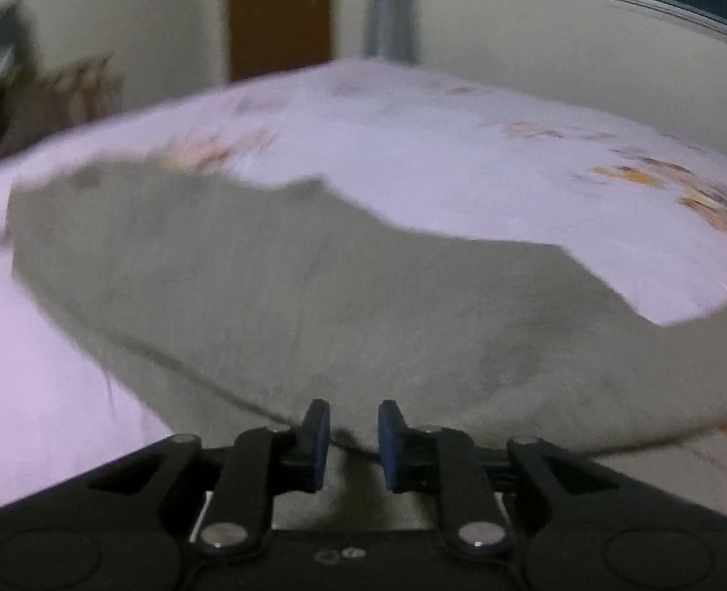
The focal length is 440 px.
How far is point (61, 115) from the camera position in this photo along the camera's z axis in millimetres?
1569

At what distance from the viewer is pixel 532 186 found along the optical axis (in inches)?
17.92

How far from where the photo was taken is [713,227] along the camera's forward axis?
408mm

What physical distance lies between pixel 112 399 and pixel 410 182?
358mm

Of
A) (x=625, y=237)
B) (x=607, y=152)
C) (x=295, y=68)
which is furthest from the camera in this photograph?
(x=295, y=68)

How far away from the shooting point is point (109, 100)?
180.9 centimetres

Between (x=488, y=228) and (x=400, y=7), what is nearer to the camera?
(x=488, y=228)

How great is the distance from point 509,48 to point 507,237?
148.9 centimetres

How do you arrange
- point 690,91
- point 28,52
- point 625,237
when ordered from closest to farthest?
point 625,237 → point 690,91 → point 28,52

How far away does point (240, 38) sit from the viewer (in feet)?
6.890

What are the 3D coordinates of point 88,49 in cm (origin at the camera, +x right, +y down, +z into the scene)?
(-137.4, -125.6, 161.2)

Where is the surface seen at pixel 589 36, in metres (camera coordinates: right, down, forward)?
(0.835, -0.968, 1.248)

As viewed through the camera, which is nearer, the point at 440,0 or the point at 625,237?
the point at 625,237

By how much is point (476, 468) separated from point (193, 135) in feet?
2.336

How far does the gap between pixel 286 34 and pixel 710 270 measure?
2211 millimetres

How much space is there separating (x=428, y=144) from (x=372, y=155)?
92 mm

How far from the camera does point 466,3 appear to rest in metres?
1.440

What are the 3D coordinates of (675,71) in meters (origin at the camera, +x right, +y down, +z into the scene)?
(1.120, -0.819, 1.116)

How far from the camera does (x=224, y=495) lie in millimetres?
66

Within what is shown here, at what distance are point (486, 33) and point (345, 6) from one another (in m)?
0.685

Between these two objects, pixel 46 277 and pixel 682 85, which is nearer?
pixel 46 277

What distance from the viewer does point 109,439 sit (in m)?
0.181

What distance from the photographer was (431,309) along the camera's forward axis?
222mm
